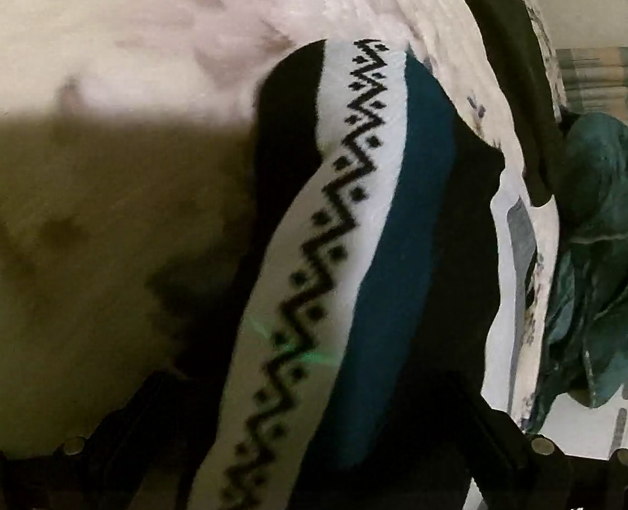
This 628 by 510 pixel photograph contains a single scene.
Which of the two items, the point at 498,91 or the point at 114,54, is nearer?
the point at 114,54

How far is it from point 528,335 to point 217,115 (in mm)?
527

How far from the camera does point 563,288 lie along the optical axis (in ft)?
1.88

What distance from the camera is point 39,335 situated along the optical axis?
0.202 ft

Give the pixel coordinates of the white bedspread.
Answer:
(52, 37)

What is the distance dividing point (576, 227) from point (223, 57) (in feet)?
2.49

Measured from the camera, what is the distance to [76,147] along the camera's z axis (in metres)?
0.07

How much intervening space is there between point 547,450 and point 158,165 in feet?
0.40

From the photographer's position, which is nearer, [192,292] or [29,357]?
[29,357]

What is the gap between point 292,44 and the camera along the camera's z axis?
4.22 inches

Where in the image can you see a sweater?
(359, 254)

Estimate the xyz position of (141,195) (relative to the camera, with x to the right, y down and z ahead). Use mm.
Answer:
(-44, -16, 80)

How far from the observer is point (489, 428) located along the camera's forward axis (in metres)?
0.07

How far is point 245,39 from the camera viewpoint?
3.66 inches

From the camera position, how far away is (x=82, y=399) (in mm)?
69

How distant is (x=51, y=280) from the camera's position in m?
0.06

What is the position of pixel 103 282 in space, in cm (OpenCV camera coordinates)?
(-5.2, 0.6, 7.4)

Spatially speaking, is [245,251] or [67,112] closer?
[67,112]
